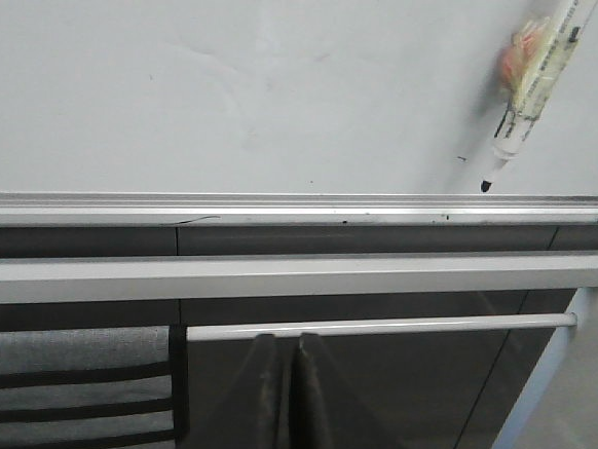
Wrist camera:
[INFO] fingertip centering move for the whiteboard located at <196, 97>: Left by 1.6 inches, up by 1.8 inches.
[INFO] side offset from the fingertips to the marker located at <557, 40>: Right by 5.0 inches.
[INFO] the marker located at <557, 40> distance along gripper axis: 6.0 inches.
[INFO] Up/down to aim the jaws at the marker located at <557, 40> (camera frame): Up.
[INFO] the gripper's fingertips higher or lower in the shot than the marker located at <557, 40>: Lower.
